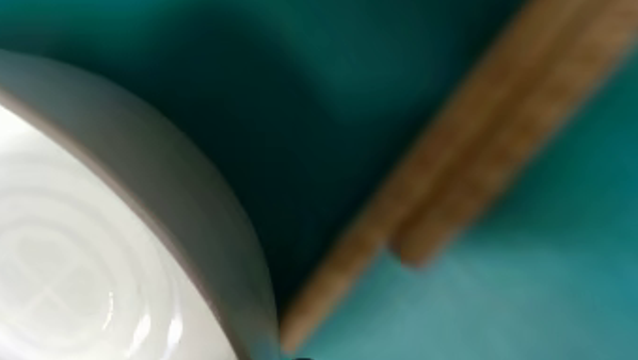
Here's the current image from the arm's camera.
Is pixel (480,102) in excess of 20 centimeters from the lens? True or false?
false
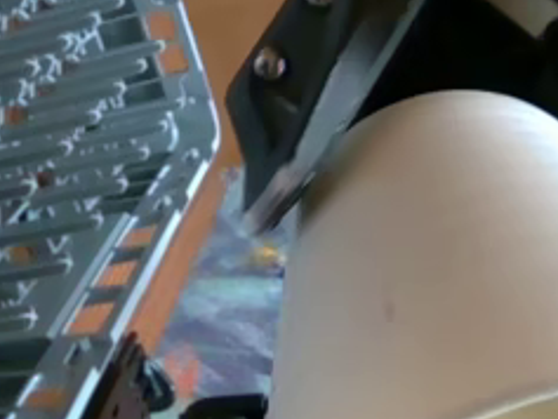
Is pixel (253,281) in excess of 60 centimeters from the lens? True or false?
true
